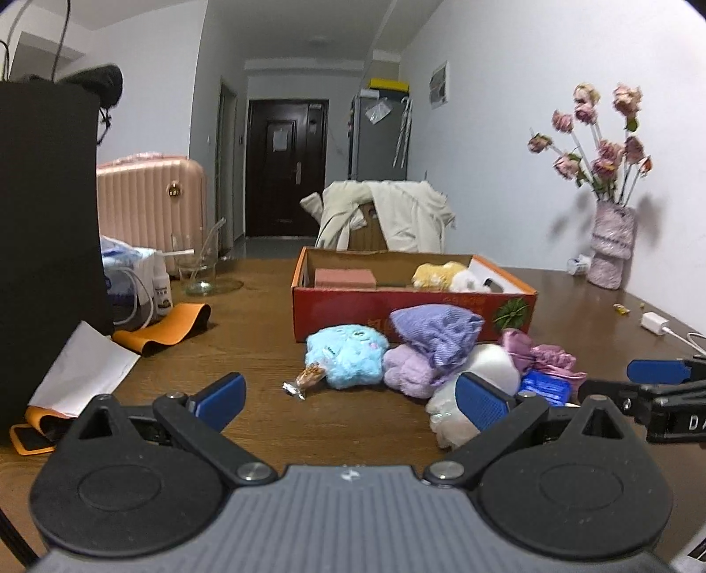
the point at (284, 451) depth value: 0.8 ft
the point at (486, 210) camera range: 5.3 ft
distance from camera to the point at (185, 119): 7.3 ft
measured depth of the point at (346, 156): 14.9 ft
the point at (441, 165) distance from viewpoint: 7.3 ft
farther from viewpoint the point at (434, 247) vs the point at (168, 131): The point at (168, 131)
